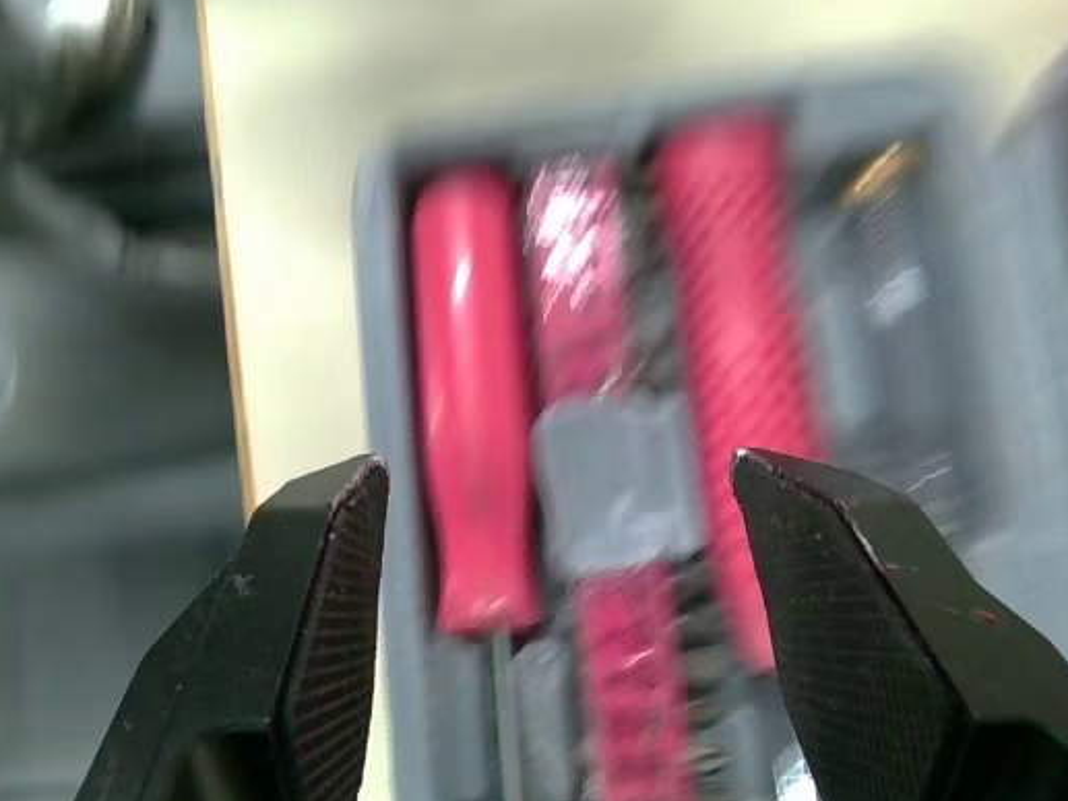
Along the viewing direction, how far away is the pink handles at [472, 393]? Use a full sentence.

Looking through the camera, the pink handles at [472, 393] is about 160 millimetres away.

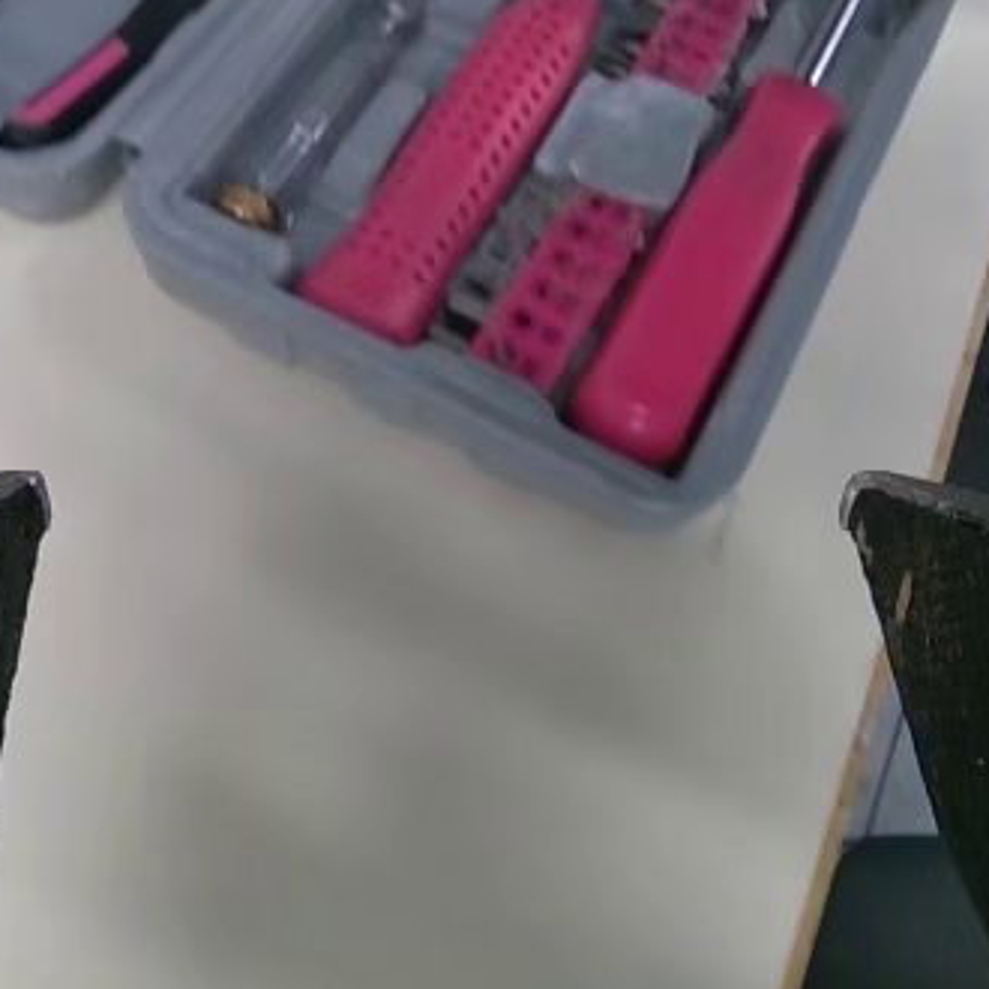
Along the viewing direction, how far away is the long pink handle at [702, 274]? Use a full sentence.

Looking through the camera, the long pink handle at [702, 274] is about 213 millimetres away.

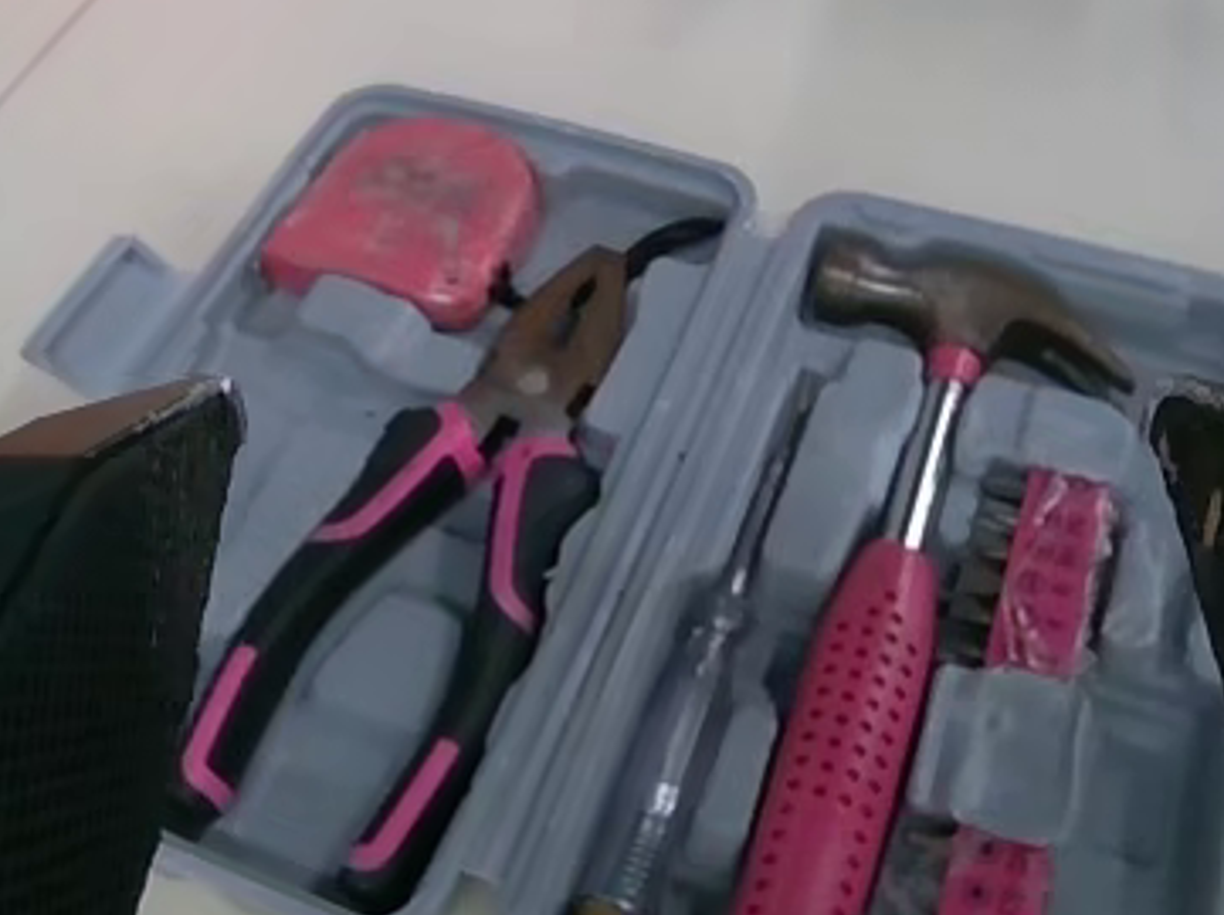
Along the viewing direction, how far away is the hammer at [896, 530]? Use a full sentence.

Looking through the camera, the hammer at [896, 530] is about 270 millimetres away.

